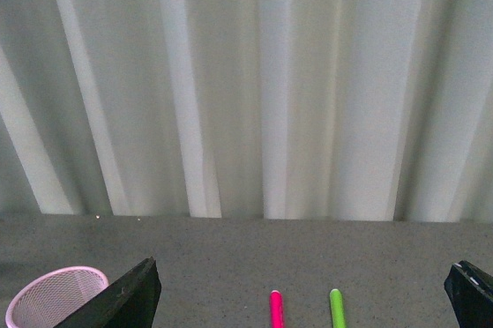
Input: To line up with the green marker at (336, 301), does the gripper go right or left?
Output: right
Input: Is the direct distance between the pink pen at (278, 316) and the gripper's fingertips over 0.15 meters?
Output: yes
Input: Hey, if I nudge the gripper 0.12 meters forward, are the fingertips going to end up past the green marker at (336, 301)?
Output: no
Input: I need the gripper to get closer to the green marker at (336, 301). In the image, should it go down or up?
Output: down
